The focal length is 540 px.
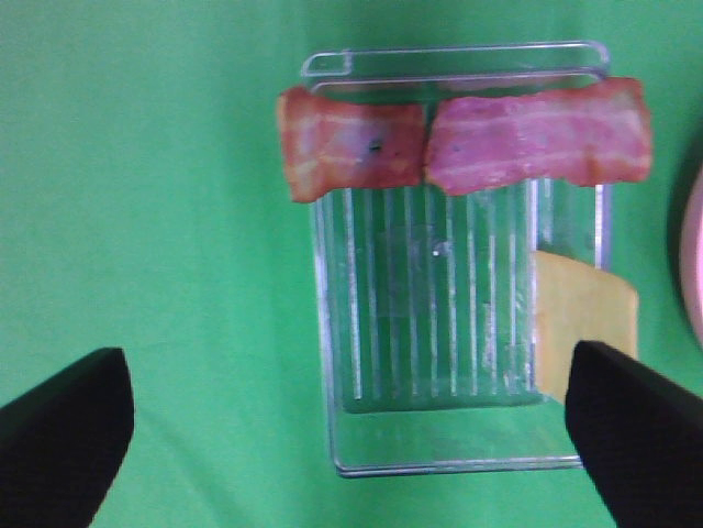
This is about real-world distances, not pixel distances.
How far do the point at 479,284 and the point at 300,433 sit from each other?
13.2 cm

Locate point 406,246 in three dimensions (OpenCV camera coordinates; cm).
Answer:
(3.1, 0.4, 29.3)

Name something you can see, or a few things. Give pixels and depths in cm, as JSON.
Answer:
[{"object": "cheese square", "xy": [582, 323], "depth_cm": 26.1}]

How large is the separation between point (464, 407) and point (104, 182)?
9.09 inches

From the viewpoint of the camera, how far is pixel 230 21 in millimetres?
272

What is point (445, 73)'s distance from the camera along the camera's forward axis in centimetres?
28.0

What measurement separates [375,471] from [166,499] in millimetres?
131

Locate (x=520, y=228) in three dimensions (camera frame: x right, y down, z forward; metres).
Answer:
(0.092, -0.006, 0.295)

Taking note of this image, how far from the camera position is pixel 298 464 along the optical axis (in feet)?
1.024

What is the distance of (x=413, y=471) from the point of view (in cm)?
26.5

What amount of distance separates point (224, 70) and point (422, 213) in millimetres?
126

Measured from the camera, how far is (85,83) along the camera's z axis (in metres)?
0.273

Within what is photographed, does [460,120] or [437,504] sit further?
[437,504]

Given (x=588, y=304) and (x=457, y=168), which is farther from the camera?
(x=457, y=168)

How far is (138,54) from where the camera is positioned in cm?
27.2

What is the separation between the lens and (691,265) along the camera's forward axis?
27.5 cm

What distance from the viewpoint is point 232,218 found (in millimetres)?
288
